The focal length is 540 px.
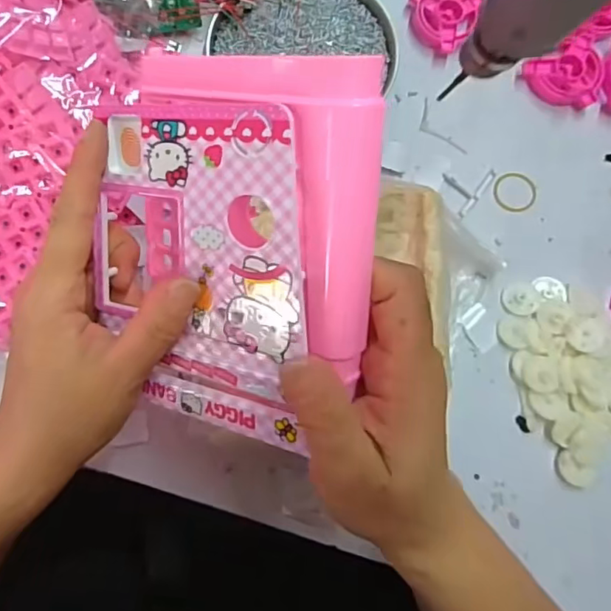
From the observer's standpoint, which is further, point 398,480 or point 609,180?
point 609,180

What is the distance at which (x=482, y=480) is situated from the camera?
406 mm

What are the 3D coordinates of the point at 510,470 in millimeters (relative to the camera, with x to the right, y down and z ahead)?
(128, 102, 409)

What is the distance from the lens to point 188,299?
22.8 centimetres

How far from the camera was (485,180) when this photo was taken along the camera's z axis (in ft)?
1.356

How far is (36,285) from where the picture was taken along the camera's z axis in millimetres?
226

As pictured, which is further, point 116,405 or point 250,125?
point 116,405

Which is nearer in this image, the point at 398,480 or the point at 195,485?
the point at 398,480

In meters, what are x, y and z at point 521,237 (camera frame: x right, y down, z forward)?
(0.150, -0.054, 0.417)

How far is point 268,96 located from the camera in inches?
7.75

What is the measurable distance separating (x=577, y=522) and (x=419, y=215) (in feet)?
0.723

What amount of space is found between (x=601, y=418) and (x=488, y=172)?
0.176 meters

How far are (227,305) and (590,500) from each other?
30.6 centimetres

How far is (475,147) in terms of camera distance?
16.33 inches

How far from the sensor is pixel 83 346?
9.25 inches

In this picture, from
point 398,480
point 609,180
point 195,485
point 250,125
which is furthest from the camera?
point 609,180

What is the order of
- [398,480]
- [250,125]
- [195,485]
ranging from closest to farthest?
[250,125] < [398,480] < [195,485]

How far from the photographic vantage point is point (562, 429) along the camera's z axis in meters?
0.405

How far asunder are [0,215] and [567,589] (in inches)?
16.83

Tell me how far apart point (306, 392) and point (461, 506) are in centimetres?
10.4

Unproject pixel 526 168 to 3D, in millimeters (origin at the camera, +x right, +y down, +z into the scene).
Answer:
(157, -104, 418)

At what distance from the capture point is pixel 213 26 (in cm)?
36.9

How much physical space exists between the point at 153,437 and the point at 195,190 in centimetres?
22.0
